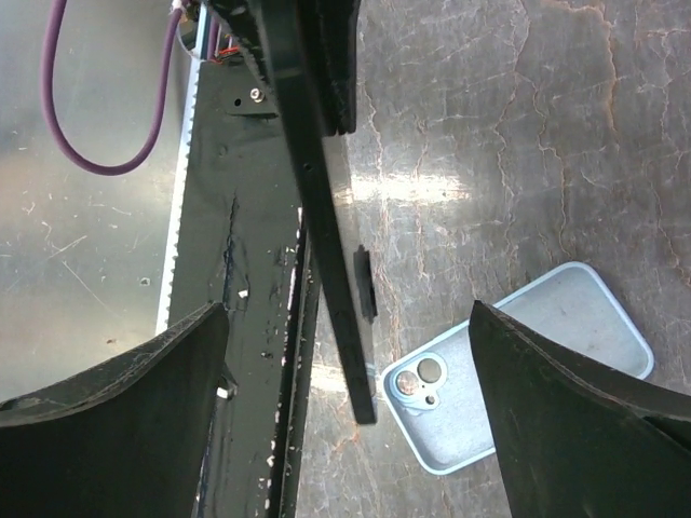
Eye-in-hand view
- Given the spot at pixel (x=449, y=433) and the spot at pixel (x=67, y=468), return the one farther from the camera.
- The spot at pixel (x=449, y=433)
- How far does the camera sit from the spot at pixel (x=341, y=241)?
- 0.112 m
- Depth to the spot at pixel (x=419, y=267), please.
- 0.316 m
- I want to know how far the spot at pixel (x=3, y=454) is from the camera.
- 0.055 m
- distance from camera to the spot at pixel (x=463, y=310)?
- 0.301 m
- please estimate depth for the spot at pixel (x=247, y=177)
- 0.374 m
